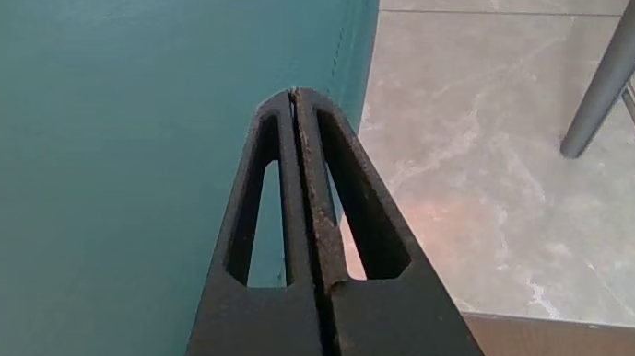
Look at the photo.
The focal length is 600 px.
So how far away from us is pixel <558, 327> in this picture (centimeters)?
=> 80.1 cm
need distance pixel <12, 81> to pixel <436, 5>
Give it in centimeters.
=> 107.6 cm
Distance, pixel <526, 96> to pixel <479, 43> (centimeters)?
=> 14.5 cm
Which is further off, pixel <521, 179> or pixel <436, 5>?
=> Pixel <436, 5>
